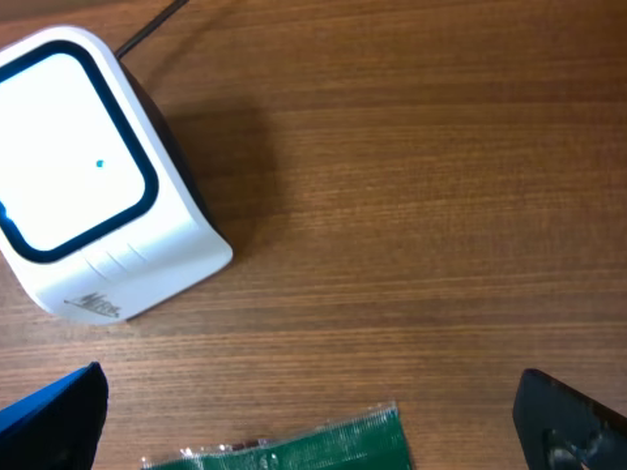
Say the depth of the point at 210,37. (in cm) roughly 28 centimetres
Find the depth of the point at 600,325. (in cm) roughly 22 centimetres
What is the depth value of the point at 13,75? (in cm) roughly 19 centimetres
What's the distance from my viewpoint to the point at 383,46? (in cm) roughly 27 centimetres
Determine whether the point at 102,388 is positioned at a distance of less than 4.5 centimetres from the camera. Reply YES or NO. NO
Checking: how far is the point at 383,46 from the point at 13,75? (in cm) roughly 20 centimetres
